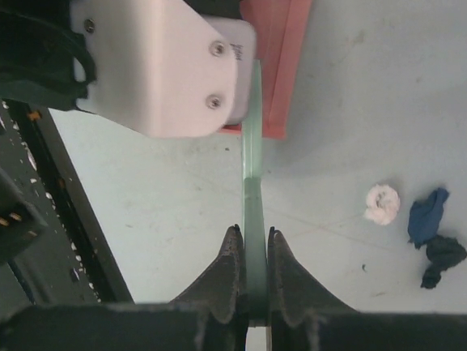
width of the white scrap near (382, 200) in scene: 37mm
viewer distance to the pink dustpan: 253mm
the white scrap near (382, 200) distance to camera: 355mm
